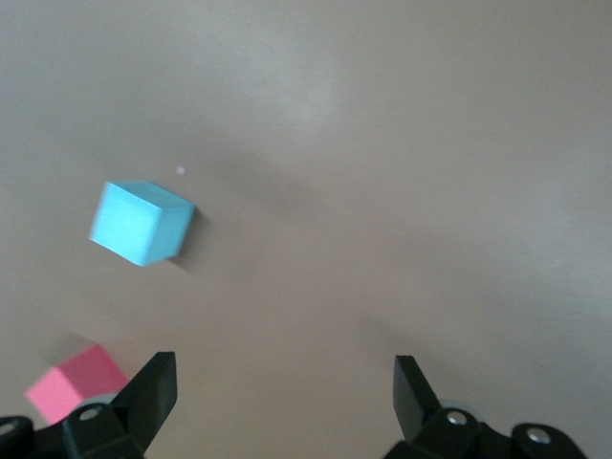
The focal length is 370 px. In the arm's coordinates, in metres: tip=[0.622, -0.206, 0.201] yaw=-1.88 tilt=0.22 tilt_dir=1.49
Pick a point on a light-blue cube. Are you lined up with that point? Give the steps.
Light-blue cube: at (141, 223)
Where the gripper would land: (342, 268)
Offset right in the picture ≈ -0.176 m
Offset up in the picture ≈ 0.050 m
Picture right, in the arm's axes = (cos(yaw), sin(yaw)) = (cos(-1.88), sin(-1.88)) = (-0.304, -0.953)
Picture up, in the arm's axes = (-sin(yaw), cos(yaw)) = (0.953, -0.304)
Move = offset right · picture right + offset up · picture up = -0.176 · (-0.304, -0.953) + 0.050 · (0.953, -0.304) = (0.101, 0.153) m
Target = tip + move = (0.622, -0.206) + (0.101, 0.153) = (0.723, -0.053) m
Length of the move = √(0.101² + 0.153²) = 0.183 m
Lined up (within 0.02 m)? 0.183 ≥ 0.02, so no
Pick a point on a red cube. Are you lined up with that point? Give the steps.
Red cube: at (72, 384)
Where the gripper would land: (342, 268)
Offset right in the picture ≈ -0.283 m
Offset up in the picture ≈ -0.126 m
Picture right, in the arm's axes = (cos(yaw), sin(yaw)) = (cos(-1.88), sin(-1.88)) = (-0.304, -0.953)
Picture up, in the arm's axes = (-sin(yaw), cos(yaw)) = (0.953, -0.304)
Move = offset right · picture right + offset up · picture up = -0.283 · (-0.304, -0.953) + (-0.126) · (0.953, -0.304) = (-0.034, 0.308) m
Target = tip + move = (0.622, -0.206) + (-0.034, 0.308) = (0.588, 0.102) m
Length of the move = √((-0.034)² + 0.308²) = 0.310 m
Lined up (within 0.02 m)? 0.310 ≥ 0.02, so no
